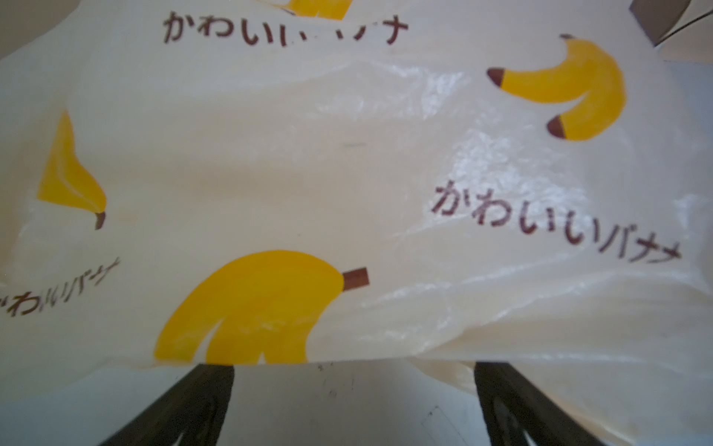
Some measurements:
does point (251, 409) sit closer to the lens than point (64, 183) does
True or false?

false

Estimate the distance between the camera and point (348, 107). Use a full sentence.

The camera sees point (348, 107) at a depth of 85 mm.

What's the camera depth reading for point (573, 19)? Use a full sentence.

The distance from the camera to point (573, 19) is 94 mm.

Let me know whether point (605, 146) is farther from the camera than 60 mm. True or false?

true

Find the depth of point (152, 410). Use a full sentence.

From the look of it, point (152, 410) is 65 mm from the camera.

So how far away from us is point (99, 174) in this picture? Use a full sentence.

Along the camera's viewing axis, point (99, 174) is 100 mm out.

